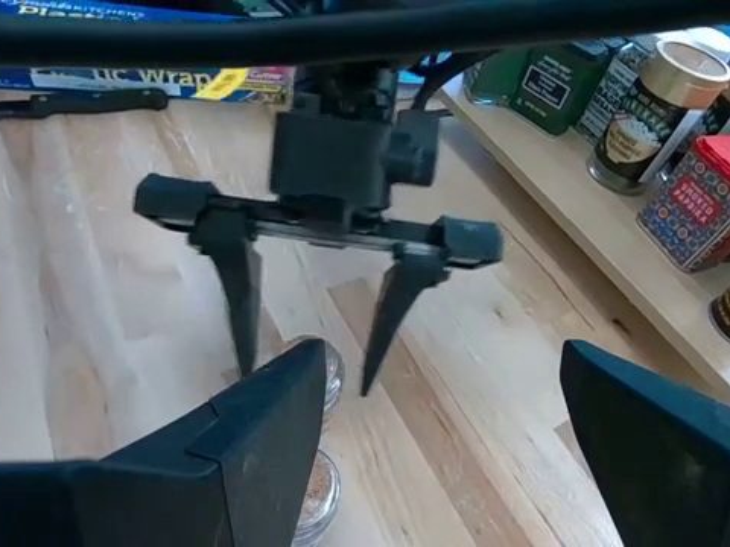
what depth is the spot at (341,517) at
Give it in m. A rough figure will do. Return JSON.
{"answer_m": 0.26}
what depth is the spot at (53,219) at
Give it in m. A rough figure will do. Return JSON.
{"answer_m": 0.36}
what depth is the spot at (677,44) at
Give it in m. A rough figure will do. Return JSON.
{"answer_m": 0.36}
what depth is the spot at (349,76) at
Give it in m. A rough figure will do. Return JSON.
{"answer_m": 0.23}
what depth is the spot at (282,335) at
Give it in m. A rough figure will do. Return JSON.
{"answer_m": 0.33}
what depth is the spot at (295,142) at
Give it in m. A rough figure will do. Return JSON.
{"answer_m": 0.20}
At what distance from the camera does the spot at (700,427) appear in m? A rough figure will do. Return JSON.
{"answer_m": 0.06}
